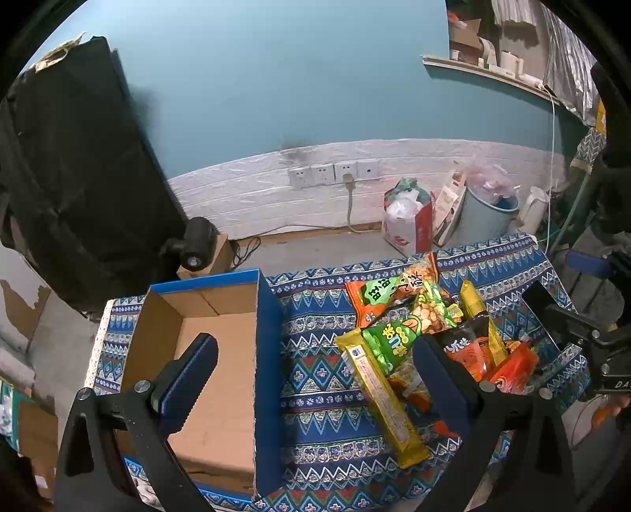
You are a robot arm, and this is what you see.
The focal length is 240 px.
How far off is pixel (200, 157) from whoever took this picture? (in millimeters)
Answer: about 781 millimeters
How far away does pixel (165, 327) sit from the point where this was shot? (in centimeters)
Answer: about 38.3 centimeters
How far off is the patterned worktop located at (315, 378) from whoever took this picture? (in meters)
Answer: about 0.324 meters
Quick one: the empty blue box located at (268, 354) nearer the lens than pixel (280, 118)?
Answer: yes
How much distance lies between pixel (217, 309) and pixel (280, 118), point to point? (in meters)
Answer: about 0.640 meters
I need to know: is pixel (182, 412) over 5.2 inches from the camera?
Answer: no
